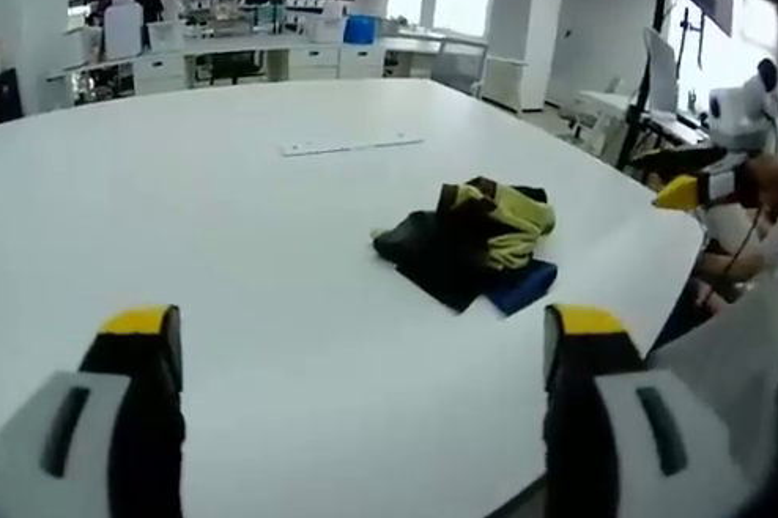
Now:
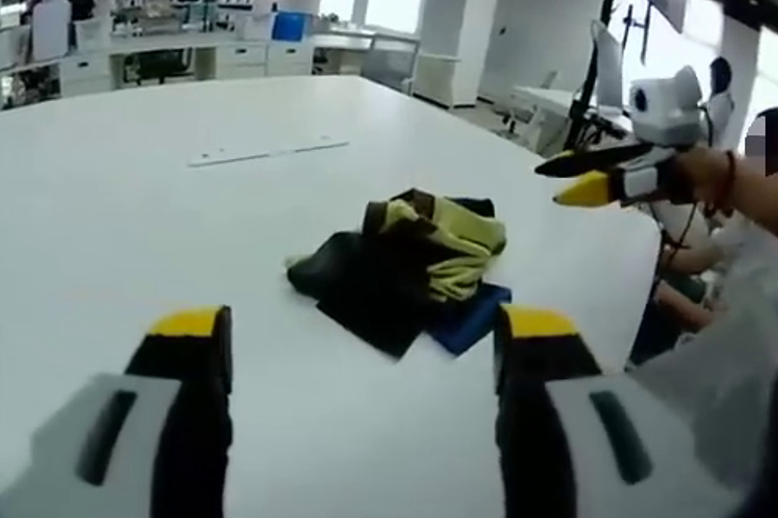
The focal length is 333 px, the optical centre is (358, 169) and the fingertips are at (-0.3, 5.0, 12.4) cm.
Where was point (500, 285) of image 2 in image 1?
[547, 261]
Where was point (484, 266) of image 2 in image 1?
[535, 242]
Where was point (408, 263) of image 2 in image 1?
[473, 236]
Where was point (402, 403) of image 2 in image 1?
[460, 349]
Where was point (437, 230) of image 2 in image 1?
[496, 208]
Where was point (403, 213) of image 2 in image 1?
[471, 194]
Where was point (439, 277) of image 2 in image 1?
[497, 248]
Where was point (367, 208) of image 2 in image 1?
[442, 189]
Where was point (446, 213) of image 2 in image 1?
[505, 196]
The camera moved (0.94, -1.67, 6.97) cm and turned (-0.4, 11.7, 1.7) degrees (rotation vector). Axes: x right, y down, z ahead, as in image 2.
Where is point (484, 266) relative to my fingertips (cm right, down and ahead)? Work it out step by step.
In image 1: (535, 242)
Lens distortion: noticeable, but triangulation still works here
Without the rotation = (535, 242) rotated by (0.4, -11.7, -1.7) degrees = (457, 230)
Disparity in y = 230 - 266 = -36 px
Pixels from centre = 230 - 169 = 61 px
Depth = (focal length * move down - pixels from centre * move ahead) / disparity = (333 * (-1.67) - 61 * 6.97) / (-36) = (-556.11 - 425.17) / (-36) = -981.28 / (-36) = 27.3 cm
Right of the camera ≈ 11.2 cm
Down from the camera ≈ 8.7 cm
Offset = (right, down, depth) - fingertips = (11.2, 8.7, 27.3) - (-0.3, 5.0, 12.4) = (11.5, 3.7, 14.9) cm
Would closing now pinch that exact spot? no
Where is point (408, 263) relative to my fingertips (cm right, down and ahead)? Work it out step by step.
In image 1: (473, 236)
Lens distortion: small
Without the rotation = (473, 236) rotated by (0.4, -11.7, -1.7) degrees = (403, 228)
Disparity in y = 228 - 263 = -35 px
Pixels from centre = 228 - 169 = 59 px
Depth = (focal length * move down - pixels from centre * move ahead) / disparity = (333 * (-1.67) - 59 * 6.97) / (-35) = (-556.11 - 411.23) / (-35) = -967.34 / (-35) = 27.6 cm
Right of the camera ≈ 4.3 cm
Down from the camera ≈ 8.1 cm
Offset = (right, down, depth) - fingertips = (4.3, 8.1, 27.6) - (-0.3, 5.0, 12.4) = (4.6, 3.1, 15.2) cm
Would closing now pinch that exact spot? no
